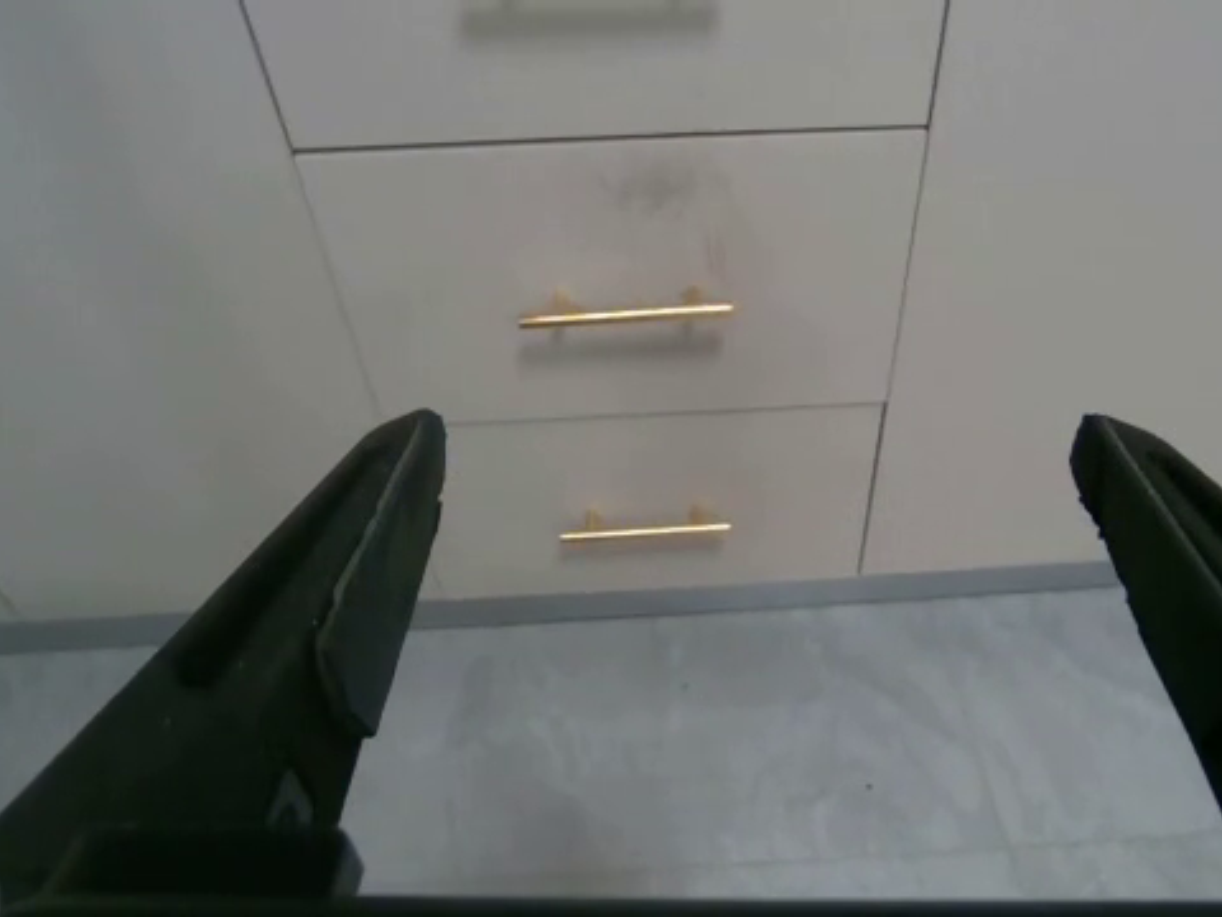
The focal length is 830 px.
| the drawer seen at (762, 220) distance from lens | 50 centimetres |
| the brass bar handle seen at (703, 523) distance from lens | 68 centimetres |
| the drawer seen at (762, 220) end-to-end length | 36 centimetres |
